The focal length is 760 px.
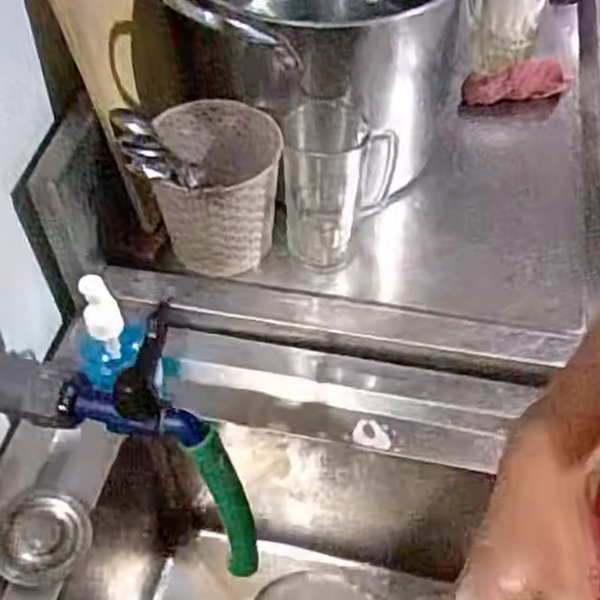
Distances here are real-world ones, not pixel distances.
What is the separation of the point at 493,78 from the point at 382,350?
0.461m

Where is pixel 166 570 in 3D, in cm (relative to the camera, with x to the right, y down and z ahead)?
(-17.3, 35.2, 97.3)

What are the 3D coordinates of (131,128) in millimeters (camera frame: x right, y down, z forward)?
(-168, -170, 772)

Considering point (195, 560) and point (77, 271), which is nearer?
point (77, 271)

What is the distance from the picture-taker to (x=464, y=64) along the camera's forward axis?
1.078 metres

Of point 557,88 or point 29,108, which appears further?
point 557,88

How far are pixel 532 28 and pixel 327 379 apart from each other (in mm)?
603

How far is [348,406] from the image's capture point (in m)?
0.770

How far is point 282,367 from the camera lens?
31.13 inches

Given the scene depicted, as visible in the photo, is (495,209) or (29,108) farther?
(495,209)

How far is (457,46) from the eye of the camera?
3.473ft

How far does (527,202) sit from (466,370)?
0.958 feet

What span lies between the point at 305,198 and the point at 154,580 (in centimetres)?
52.2

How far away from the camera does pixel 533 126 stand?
3.324 ft

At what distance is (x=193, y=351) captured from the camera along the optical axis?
2.594ft

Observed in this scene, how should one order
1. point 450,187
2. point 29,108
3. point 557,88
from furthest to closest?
point 557,88 → point 450,187 → point 29,108

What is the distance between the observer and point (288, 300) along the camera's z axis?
818mm

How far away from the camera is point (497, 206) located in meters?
0.955

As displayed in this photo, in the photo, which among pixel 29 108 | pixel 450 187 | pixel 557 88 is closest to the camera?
pixel 29 108

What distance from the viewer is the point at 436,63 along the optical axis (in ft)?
3.498

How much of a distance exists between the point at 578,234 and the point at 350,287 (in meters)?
0.325

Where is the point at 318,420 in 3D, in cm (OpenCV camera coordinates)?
(1.9, 12.3, 76.7)

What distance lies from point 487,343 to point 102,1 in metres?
0.531
